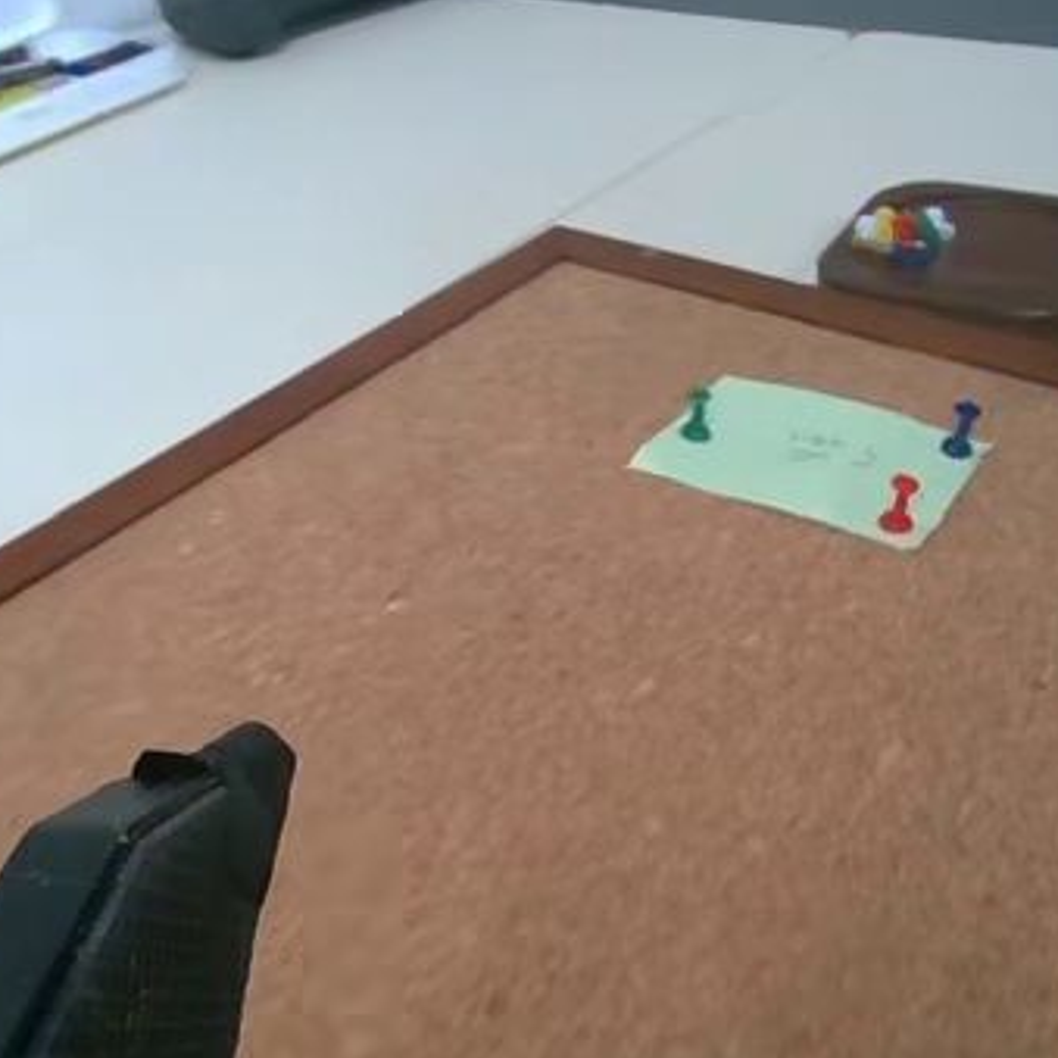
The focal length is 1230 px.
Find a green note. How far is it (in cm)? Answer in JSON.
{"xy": [784, 447], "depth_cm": 30.2}
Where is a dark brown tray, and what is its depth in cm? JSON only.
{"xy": [1034, 260], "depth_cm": 37.9}
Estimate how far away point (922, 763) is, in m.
0.22
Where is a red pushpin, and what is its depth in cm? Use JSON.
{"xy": [897, 522], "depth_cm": 27.3}
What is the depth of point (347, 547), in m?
0.28
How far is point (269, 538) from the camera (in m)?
0.29
